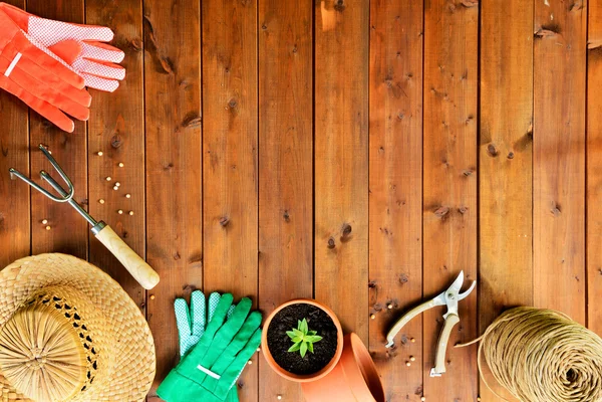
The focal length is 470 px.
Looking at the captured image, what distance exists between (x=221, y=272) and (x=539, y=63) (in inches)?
35.0

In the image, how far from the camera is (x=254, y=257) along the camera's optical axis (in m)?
1.09

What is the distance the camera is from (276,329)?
3.34 ft

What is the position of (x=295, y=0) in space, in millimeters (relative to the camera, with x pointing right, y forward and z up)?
(-13, 1090, 460)

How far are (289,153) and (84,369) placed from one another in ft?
1.98

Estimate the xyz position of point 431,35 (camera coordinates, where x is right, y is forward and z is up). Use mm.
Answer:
(304, 1101, 383)

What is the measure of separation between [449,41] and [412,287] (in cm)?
58

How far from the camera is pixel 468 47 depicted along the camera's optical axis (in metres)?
1.10

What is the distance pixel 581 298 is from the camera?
1.12m

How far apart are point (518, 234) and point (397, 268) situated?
0.97ft

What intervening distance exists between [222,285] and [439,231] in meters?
0.52

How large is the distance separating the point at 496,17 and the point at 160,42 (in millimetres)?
780

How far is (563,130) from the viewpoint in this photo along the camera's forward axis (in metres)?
1.11

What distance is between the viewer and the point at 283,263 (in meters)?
1.10

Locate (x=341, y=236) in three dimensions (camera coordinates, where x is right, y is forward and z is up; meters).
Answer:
(0.09, 1.10, -0.08)

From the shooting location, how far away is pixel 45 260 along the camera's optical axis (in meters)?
1.01

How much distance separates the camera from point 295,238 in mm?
1095

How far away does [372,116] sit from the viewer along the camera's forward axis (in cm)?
110
